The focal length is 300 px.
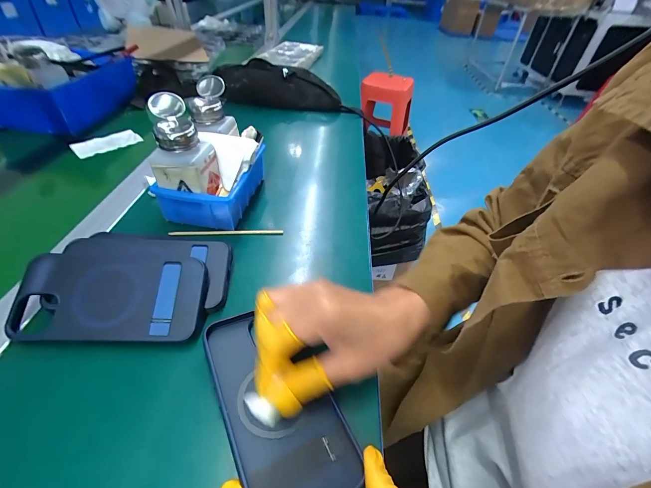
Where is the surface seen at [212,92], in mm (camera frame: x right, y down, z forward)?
(-136, -182, 364)

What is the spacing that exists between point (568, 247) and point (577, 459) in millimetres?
115

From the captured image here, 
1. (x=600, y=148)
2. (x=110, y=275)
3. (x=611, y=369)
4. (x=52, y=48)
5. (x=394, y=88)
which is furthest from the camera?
(x=394, y=88)

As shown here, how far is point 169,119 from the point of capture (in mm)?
311

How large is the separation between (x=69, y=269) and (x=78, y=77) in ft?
1.471

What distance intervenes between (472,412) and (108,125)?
2.248 ft

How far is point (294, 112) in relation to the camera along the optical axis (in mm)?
641

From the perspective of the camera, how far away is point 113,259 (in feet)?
0.903

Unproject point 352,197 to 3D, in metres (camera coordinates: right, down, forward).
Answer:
(0.039, -0.067, 0.439)

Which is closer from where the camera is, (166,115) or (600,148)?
(600,148)

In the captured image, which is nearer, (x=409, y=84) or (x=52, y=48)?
(x=52, y=48)

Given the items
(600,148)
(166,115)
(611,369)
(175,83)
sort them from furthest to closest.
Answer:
(175,83)
(166,115)
(600,148)
(611,369)

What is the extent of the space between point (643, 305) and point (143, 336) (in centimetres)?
32.8

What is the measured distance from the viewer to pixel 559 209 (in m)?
0.171

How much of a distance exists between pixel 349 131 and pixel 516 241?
490mm

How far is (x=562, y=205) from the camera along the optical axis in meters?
0.171

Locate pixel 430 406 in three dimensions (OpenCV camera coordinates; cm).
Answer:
(9.9, 15.3, 28.5)

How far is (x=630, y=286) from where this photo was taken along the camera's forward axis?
0.532 ft

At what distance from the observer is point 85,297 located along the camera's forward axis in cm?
25.3

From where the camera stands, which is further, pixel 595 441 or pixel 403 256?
pixel 403 256

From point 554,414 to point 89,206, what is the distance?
0.809 meters

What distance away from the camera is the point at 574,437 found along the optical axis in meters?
0.168

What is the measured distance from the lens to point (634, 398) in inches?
5.82
